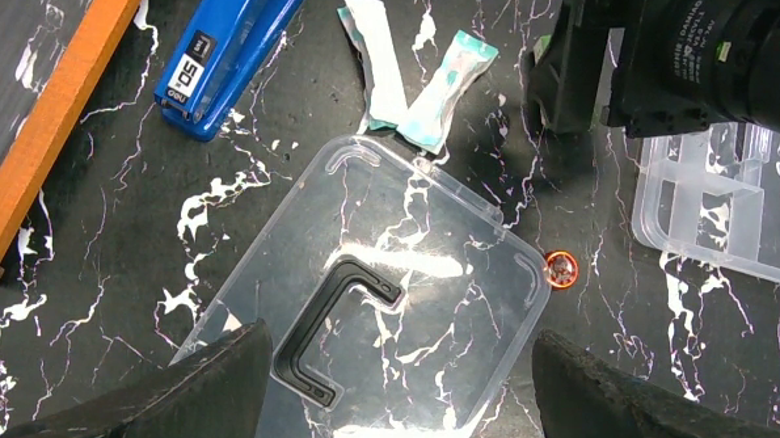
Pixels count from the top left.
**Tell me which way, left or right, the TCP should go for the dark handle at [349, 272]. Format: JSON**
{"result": "left"}

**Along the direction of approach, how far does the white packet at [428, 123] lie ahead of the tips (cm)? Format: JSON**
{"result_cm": 20.4}

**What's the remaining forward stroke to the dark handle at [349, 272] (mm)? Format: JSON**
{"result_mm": 110}

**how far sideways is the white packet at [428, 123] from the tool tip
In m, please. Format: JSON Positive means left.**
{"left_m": -0.015}

